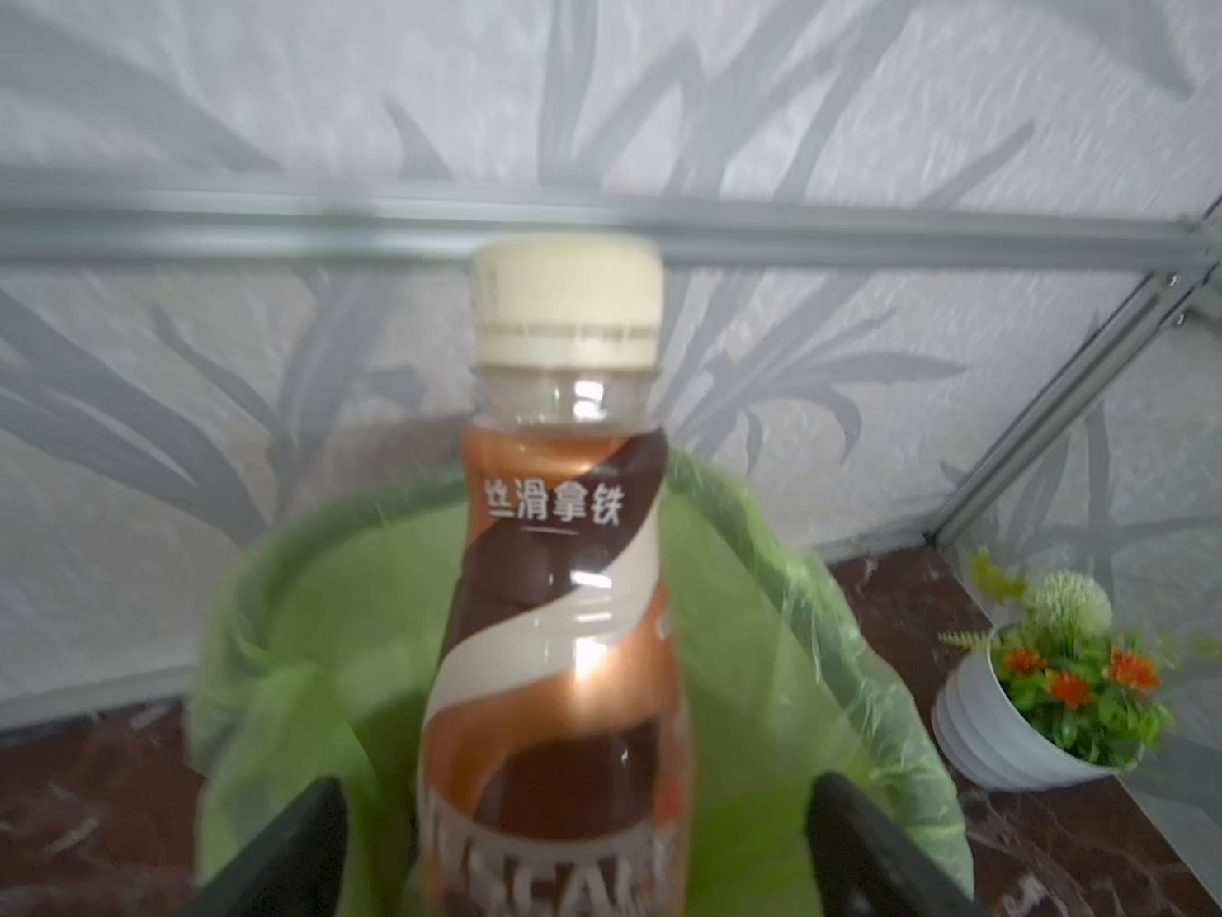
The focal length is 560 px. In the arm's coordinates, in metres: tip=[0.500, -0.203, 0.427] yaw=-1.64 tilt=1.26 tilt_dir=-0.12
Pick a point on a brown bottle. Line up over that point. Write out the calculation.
Brown bottle: at (561, 653)
Where the gripper would land: below the picture
Offset right in the picture ≈ -0.004 m
Offset up in the picture ≈ 0.024 m
Picture right, in the arm's axes = (cos(yaw), sin(yaw)) = (cos(-1.64), sin(-1.64)) = (-0.069, -0.998)
Picture up, in the arm's axes = (-sin(yaw), cos(yaw)) = (0.998, -0.069)
Move = offset right × picture right + offset up × picture up = -0.004 × (-0.069, -0.998) + 0.024 × (0.998, -0.069) = (0.024, 0.002) m
Goal = tip + move = (0.500, -0.203) + (0.024, 0.002) = (0.524, -0.201) m
Length of the move = √(0.024² + 0.002²) = 0.024 m
Already lined up (within 0.02 m)? 0.024 ≥ 0.02, so no
